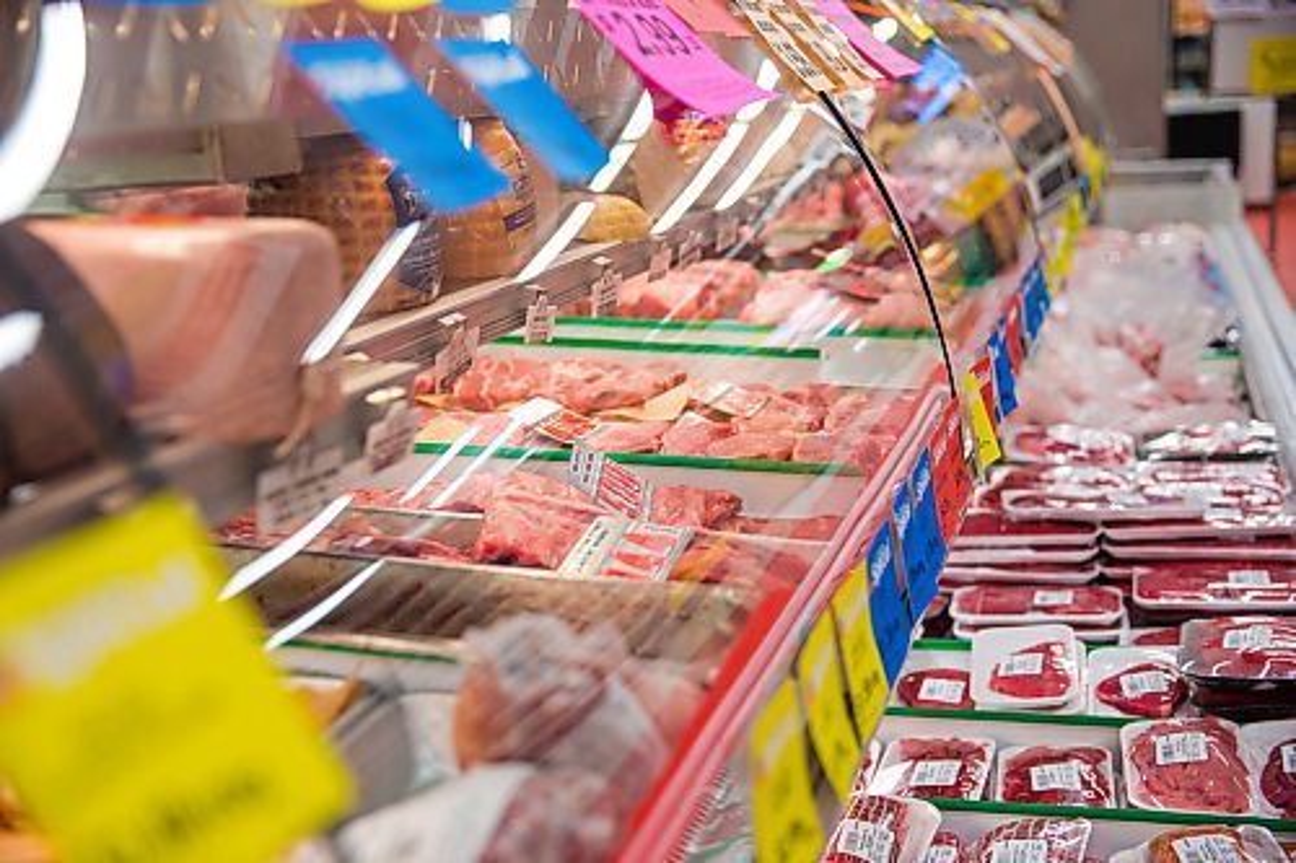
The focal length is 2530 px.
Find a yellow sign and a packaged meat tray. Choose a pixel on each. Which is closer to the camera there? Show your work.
Yellow sign: pixel (828, 706), depth: about 180.1 cm
Packaged meat tray: pixel (1035, 605), depth: about 334.1 cm
Comparison: 180.1 < 334.1
Closer to the camera: yellow sign
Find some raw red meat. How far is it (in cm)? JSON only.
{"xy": [1188, 768], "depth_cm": 272.9}
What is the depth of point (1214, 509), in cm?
355.9
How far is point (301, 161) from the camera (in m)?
2.09
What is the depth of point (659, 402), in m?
2.69
